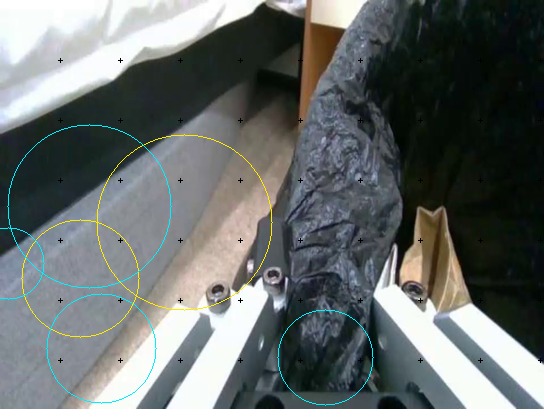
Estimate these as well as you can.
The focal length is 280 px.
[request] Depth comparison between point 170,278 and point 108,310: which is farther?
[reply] Point 170,278
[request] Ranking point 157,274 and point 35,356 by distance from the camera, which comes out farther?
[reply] Point 157,274
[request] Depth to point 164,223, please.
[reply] 524 millimetres
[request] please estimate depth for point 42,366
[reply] 364 millimetres
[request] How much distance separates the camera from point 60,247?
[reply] 354 millimetres
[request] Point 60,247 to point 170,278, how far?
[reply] 215 millimetres
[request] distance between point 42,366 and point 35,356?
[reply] 19 millimetres
